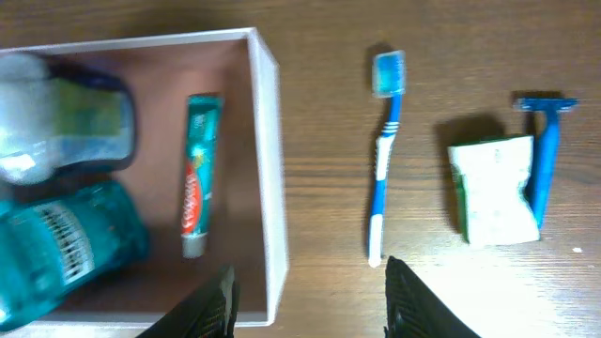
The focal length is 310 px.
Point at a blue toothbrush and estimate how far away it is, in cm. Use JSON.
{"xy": [389, 61], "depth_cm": 25.4}
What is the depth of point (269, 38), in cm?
27.5
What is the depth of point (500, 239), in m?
0.241
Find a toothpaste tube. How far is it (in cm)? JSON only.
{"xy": [203, 106], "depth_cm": 27.3}
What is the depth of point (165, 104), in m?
0.286
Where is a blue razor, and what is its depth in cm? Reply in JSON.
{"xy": [551, 106], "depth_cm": 24.7}
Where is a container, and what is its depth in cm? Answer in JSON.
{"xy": [172, 67], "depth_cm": 25.5}
